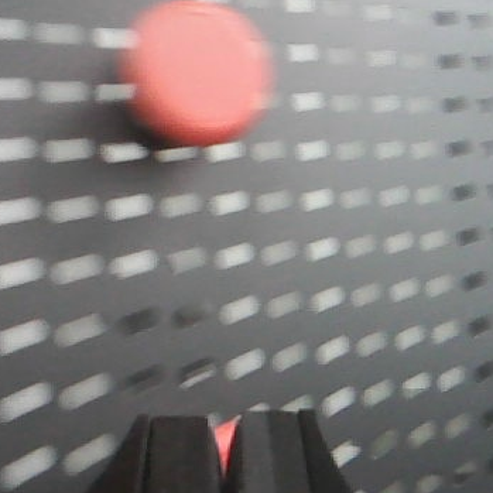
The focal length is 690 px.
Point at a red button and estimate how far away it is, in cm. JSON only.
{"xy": [197, 65], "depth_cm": 18.4}
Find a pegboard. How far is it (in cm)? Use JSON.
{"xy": [403, 260], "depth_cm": 23.6}
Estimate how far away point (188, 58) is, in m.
0.18
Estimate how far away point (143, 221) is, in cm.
19.6
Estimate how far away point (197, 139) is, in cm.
18.7
